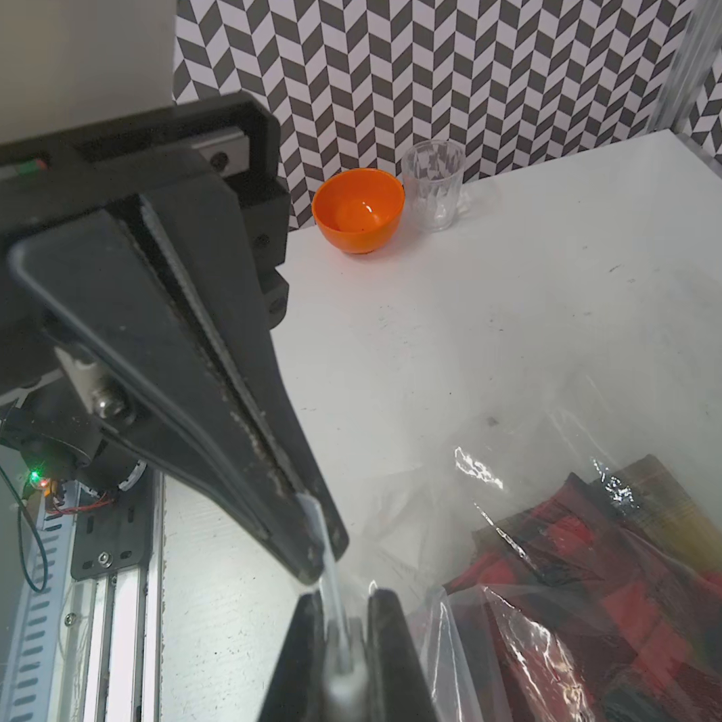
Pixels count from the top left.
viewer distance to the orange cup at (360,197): 60.6 centimetres.
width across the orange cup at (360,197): 11.5 centimetres.
